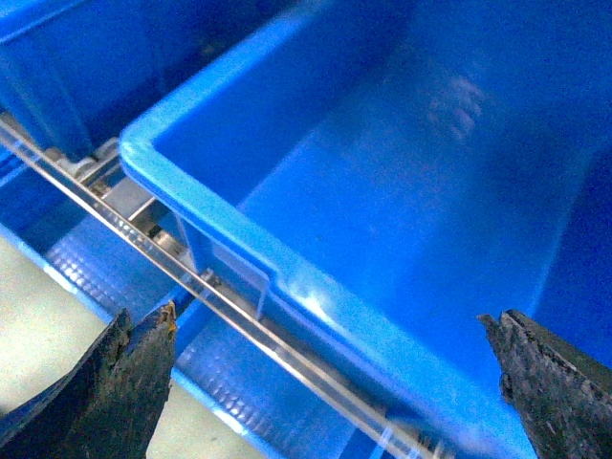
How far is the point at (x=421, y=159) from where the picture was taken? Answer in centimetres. 45.8
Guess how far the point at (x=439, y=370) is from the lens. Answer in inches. 6.4
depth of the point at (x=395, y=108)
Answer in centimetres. 48.2
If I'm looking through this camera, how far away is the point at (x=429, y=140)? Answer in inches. 18.6
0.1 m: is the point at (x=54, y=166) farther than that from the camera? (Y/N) Y
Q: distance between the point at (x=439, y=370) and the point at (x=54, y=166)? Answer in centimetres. 37.4
